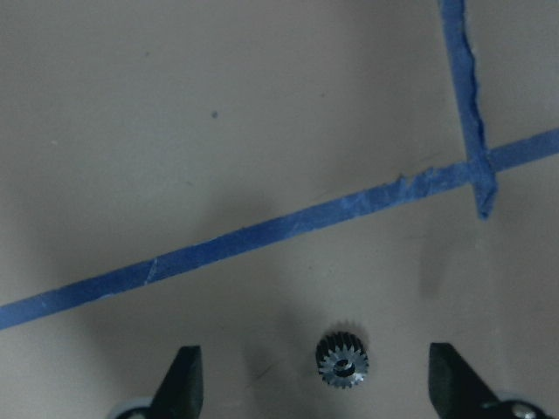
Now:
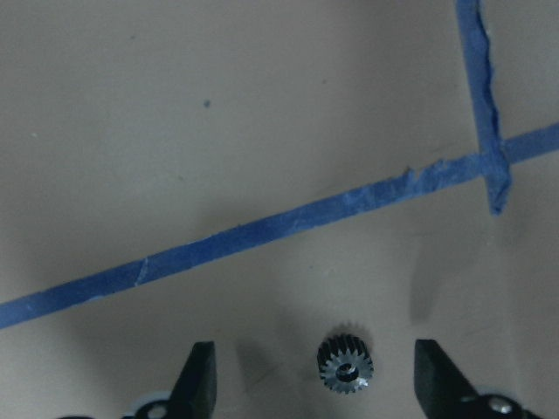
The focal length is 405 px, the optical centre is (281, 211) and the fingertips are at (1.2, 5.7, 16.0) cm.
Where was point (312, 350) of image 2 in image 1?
[311, 347]
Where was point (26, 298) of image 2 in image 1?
[41, 295]
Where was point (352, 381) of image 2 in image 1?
[349, 377]
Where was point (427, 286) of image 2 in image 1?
[420, 287]
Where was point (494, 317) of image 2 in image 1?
[484, 316]
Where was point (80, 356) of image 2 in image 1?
[91, 351]
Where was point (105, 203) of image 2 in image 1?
[118, 207]
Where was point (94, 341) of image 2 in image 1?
[105, 337]
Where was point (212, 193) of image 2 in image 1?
[218, 197]
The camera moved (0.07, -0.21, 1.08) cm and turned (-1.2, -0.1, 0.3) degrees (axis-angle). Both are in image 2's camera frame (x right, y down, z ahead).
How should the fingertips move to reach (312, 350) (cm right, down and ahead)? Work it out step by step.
Same point in image 1: (311, 347)
Lens distortion: small
With the camera's turn undone = (311, 347) rotated by (1.2, 0.1, -0.3) degrees = (312, 337)
Parallax in y = 337 - 350 = -13 px
Pixels from centre = 337 - 211 = 126 px
Depth = (focal length × move down - pixels from centre × move ahead) / parallax = (405 × (-0.21) - 126 × 1.08) / (-13) = (-85.05 - 136.08) / (-13) = -221.13 / (-13) = 17.0 cm
Right of the camera = (x - centre x) × depth / focal length = (312 - 281) × 17.0 / 405 = 1.3 cm
Down from the camera = (y - centre y) × depth / focal length = (350 - 211) × 17.0 / 405 = 5.8 cm
From the fingertips = (right, down, depth) - fingertips = (1.3, 5.8, 17.0) - (1.2, 5.7, 16.0) = (0.1, 0.1, 1.0) cm
Between the fingers? maybe
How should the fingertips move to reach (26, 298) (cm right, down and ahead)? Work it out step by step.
Same point in image 1: (41, 295)
Lens distortion: small
With the camera's turn undone = (41, 295) rotated by (1.2, 0.1, -0.3) degrees = (43, 287)
Parallax in x = 43 - 26 = 17 px
Pixels from centre = 43 - 281 = -238 px
Depth = (focal length × move right - pixels from centre × move ahead) / parallax = (405 × 0.07 - (-238) × 1.08) / 17 = (28.35 - (-257.04)) / 17 = 285.39 / 17 = 16.8 cm
Right of the camera = (x - centre x) × depth / focal length = (26 - 281) × 16.8 / 405 = -10.6 cm
Down from the camera = (y - centre y) × depth / focal length = (298 - 211) × 16.8 / 405 = 3.6 cm
From the fingertips = (right, down, depth) - fingertips = (-10.6, 3.6, 16.8) - (1.2, 5.7, 16.0) = (-11.8, -2.1, 0.8) cm
Between the fingers? no
